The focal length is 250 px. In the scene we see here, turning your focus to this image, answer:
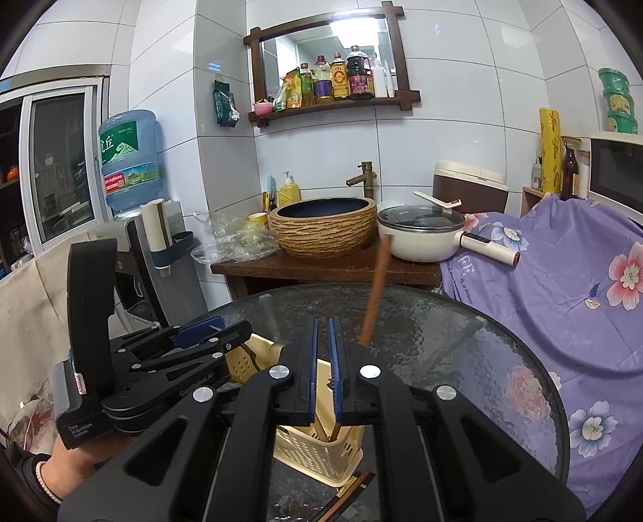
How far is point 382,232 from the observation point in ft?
2.366

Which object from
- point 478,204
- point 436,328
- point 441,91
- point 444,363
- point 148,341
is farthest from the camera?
point 441,91

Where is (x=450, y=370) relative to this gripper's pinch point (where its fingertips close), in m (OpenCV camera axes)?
(0.210, 0.144, 0.206)

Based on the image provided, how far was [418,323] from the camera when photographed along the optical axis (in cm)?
46.3

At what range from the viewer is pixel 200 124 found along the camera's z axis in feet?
2.436

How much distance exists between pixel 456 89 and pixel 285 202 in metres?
0.943

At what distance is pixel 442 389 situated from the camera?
0.220 ft

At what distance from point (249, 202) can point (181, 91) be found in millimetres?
614

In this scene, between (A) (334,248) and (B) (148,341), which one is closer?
(B) (148,341)

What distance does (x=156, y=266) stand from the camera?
0.745 metres

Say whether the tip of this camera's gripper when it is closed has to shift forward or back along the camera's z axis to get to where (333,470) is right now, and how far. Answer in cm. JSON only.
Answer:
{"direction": "forward", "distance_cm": 3.4}

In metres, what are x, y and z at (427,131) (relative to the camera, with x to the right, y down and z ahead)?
(0.449, -0.541, 0.876)

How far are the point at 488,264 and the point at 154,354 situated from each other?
0.717m

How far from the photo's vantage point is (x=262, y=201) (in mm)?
1209

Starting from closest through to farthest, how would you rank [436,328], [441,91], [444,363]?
[444,363] < [436,328] < [441,91]

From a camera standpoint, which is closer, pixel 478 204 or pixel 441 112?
pixel 478 204

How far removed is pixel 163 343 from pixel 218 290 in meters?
0.893

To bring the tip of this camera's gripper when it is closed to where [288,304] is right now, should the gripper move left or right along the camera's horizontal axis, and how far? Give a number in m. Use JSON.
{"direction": "left", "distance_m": 0.080}

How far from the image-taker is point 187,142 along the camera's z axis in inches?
30.03

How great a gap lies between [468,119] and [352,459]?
1165mm

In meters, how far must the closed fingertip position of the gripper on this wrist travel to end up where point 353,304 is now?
0.438

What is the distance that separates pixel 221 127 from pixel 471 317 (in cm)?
107.1

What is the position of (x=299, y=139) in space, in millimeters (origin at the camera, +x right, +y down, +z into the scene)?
(-101, -555, 1048)

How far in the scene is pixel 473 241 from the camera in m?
0.575

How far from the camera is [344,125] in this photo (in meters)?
0.969

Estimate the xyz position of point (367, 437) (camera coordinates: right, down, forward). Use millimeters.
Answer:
(59, 230, 255)
